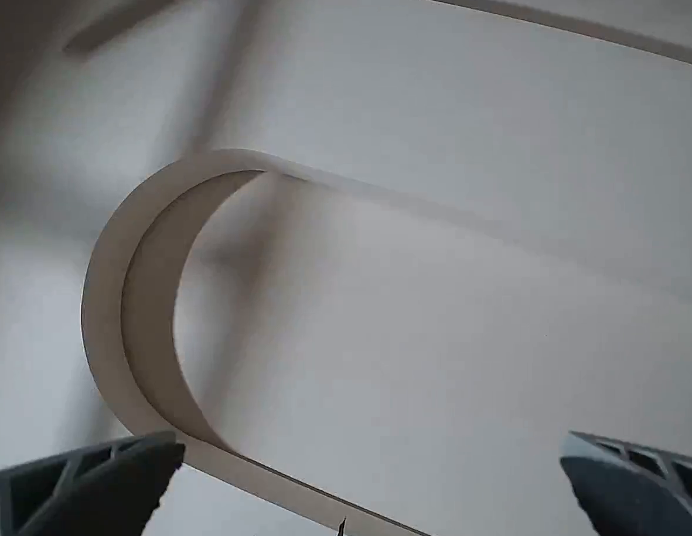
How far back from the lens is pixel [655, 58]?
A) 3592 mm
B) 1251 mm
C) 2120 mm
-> B
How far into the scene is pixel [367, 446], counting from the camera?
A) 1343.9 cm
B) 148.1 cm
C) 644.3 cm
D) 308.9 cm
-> B
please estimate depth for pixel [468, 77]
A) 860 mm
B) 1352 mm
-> B
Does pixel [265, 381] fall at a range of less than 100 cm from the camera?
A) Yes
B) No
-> B
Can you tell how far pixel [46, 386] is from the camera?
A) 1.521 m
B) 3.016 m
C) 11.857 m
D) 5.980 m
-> A
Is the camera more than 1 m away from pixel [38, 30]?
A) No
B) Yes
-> B
